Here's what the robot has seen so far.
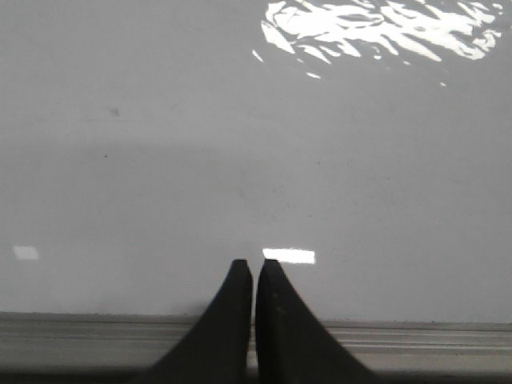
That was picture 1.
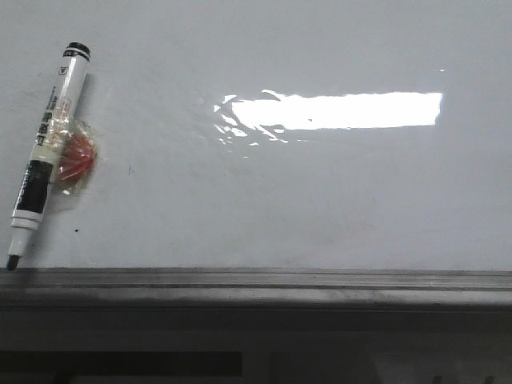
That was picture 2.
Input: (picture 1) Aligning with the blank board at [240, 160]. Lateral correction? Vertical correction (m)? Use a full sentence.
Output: To center the blank board at [240, 160] on the tool axis, the gripper moves 0.005 metres left and 0.022 metres up.
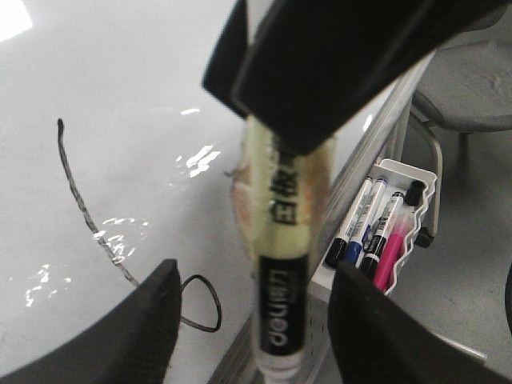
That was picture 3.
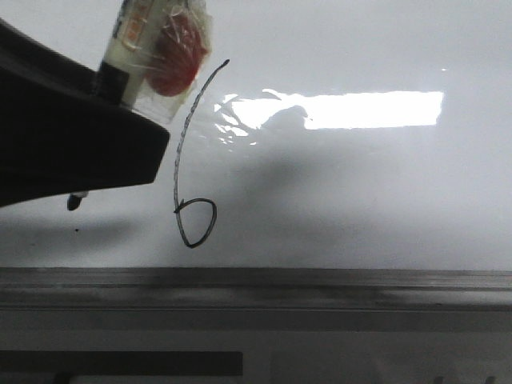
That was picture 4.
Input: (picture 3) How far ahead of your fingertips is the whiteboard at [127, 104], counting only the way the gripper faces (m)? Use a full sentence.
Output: For the fingertips to be even with the whiteboard at [127, 104], the arm must advance 0.104 metres.
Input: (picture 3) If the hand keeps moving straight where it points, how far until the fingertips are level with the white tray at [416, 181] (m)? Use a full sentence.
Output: The approach depth from the fingertips to the white tray at [416, 181] is about 0.376 metres.
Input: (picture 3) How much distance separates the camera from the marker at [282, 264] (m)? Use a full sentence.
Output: The distance from the camera to the marker at [282, 264] is 0.095 metres.
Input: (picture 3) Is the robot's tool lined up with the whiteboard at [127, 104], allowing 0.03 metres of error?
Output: no
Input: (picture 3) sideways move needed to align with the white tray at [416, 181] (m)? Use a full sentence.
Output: Taken left-right from the claw, the white tray at [416, 181] is located 0.212 metres right.
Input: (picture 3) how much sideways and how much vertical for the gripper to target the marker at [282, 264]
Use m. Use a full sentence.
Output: Depth aside, aligning with the marker at [282, 264] needs a move of 0.006 metres right and 0.018 metres up.
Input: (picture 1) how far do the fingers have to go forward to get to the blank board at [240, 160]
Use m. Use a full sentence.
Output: The blank board at [240, 160] lies ahead of the gripper tips, along the gripper axis, by 0.053 metres.
